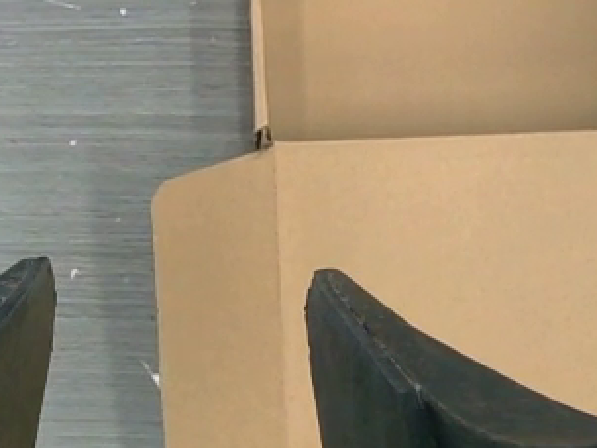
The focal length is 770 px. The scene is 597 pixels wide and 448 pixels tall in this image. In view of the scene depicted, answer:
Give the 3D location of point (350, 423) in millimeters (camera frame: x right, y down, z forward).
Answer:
(7, 28, 113)

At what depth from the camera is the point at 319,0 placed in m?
0.391

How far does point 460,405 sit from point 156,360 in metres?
0.301

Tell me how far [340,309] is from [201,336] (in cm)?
20.7

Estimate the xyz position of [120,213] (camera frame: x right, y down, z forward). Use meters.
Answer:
(-0.088, -0.005, 0.374)

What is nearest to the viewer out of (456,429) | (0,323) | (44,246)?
(456,429)

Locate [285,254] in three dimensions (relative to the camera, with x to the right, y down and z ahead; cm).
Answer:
(-0.6, 1.2, 31.4)

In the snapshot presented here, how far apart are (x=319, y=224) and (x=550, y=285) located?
9.7 cm

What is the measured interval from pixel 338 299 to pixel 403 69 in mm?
284

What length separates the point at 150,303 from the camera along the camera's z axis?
372 mm

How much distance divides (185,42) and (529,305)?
202 millimetres

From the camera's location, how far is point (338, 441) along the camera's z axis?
12.1cm

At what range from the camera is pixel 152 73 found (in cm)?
38.2

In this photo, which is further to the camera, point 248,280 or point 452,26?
point 452,26

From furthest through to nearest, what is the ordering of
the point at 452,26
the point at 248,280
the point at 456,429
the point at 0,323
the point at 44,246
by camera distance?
1. the point at 452,26
2. the point at 44,246
3. the point at 248,280
4. the point at 0,323
5. the point at 456,429

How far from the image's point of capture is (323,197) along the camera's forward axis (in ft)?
1.031

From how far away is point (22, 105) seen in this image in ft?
1.230

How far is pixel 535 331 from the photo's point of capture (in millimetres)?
326

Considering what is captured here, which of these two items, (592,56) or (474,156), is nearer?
(474,156)

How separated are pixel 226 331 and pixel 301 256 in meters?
0.044

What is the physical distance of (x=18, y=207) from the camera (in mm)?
371

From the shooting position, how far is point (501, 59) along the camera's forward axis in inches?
15.58
